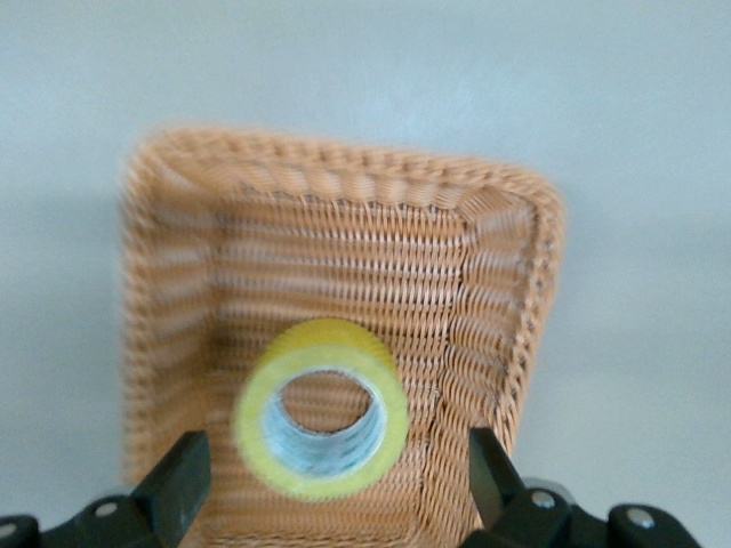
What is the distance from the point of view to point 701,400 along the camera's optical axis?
35.6 cm

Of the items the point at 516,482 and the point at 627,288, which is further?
the point at 627,288

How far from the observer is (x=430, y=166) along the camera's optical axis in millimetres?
241

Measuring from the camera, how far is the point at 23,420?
0.33 metres

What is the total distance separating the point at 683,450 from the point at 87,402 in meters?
0.48

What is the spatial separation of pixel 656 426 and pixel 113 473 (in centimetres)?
43.6

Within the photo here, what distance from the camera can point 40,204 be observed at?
0.957ft

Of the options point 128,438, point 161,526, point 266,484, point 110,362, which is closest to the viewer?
point 161,526

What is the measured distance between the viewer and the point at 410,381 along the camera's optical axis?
0.33 meters

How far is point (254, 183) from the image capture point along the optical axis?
0.28 meters

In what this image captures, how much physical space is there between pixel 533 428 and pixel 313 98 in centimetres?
30.0

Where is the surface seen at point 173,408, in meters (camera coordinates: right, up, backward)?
(-0.129, -0.088, -0.290)

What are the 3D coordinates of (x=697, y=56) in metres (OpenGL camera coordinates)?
(0.220, 0.147, -0.294)

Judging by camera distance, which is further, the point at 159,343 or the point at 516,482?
the point at 159,343

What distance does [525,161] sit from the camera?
11.97 inches

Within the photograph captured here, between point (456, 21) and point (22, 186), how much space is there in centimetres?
30.3

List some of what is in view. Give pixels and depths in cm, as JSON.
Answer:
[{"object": "basket", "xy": [343, 172], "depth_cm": 25.6}, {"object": "tape", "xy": [324, 341], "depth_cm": 27.2}]

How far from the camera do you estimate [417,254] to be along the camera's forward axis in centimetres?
30.6
